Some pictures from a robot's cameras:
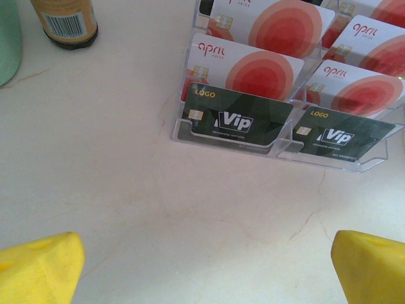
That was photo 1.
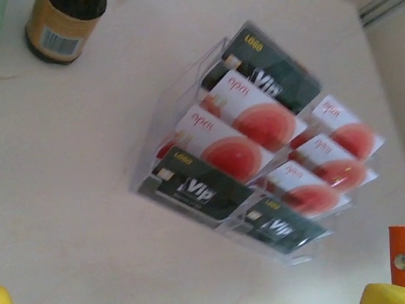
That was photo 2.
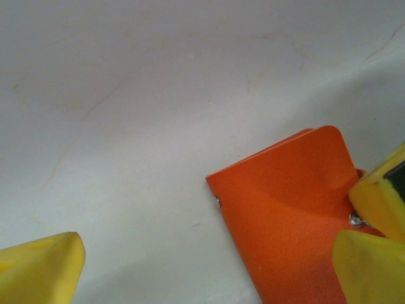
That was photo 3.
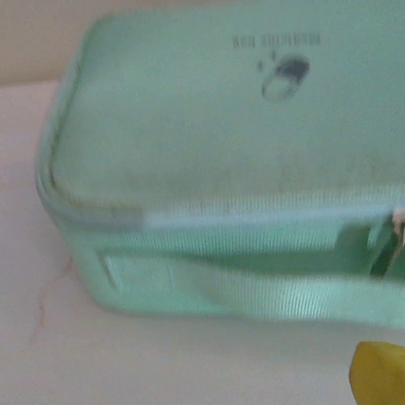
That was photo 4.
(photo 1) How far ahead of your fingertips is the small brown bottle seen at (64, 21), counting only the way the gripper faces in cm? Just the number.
14.6

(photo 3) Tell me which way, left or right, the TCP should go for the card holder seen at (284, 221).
right

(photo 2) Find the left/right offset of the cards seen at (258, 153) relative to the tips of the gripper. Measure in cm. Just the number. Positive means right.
6.2

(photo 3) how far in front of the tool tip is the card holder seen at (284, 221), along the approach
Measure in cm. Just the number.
3.1

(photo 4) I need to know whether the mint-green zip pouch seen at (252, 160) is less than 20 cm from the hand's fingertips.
yes

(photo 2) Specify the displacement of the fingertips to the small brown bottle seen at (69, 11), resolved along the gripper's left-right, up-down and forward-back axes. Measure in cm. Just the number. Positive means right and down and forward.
(-7.5, -7.0, 18.0)

